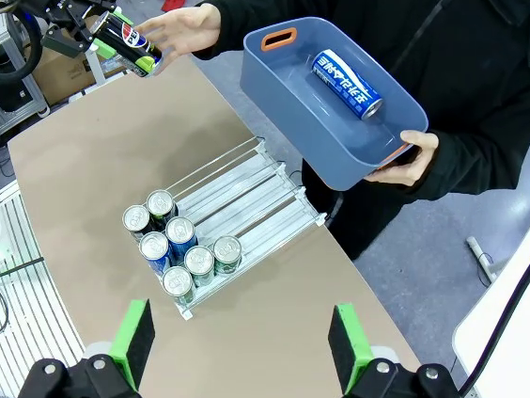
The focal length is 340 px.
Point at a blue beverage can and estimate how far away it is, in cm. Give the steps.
Pixel: (153, 244)
Opposite edges: (147, 259), (169, 245)
Apparent size = √((169 - 147)² + (259 - 245)²) = 26 px
Real size ≈ 4.6 cm
Distance from the camera = focal length · real size / apparent size = 340 · 4.6 / 26 = 60.2 cm
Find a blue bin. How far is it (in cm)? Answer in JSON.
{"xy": [272, 72], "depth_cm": 46.0}
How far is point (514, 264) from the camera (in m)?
0.75
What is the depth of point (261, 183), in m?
0.78
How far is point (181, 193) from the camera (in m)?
0.77
